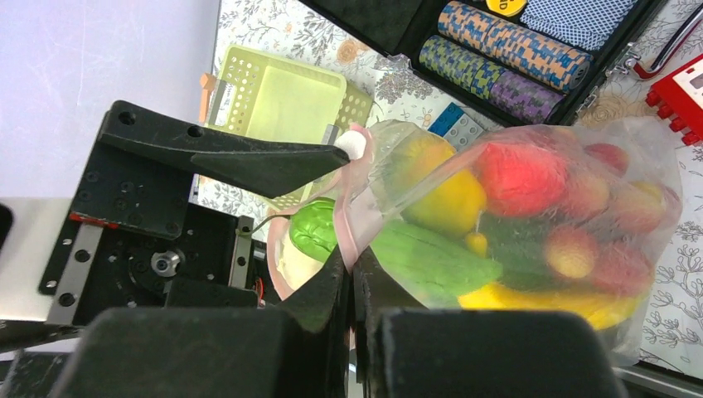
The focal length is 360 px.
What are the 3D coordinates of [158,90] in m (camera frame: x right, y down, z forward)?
(-0.436, -0.249, 0.790)

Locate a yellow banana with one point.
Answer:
(530, 303)

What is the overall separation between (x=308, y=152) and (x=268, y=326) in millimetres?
150

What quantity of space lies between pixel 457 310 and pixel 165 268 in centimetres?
19.7

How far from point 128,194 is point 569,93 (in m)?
0.384

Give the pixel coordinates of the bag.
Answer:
[530, 207]

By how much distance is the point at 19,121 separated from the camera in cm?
61.3

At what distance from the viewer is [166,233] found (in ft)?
0.605

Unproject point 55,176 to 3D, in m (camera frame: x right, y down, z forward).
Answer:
(-0.561, -0.050, 0.662)

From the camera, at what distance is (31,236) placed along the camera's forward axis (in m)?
0.162

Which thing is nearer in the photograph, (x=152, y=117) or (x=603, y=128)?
(x=152, y=117)

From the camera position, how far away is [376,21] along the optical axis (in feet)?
1.449

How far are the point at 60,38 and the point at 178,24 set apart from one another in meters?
0.235

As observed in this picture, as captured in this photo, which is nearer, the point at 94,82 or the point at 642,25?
the point at 642,25

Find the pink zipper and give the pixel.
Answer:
(343,209)

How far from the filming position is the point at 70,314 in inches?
6.20

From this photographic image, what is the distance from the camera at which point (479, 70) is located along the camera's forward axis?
1.296ft

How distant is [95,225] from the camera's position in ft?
0.565

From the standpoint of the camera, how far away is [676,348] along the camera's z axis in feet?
1.067

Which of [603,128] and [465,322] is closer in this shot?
[465,322]
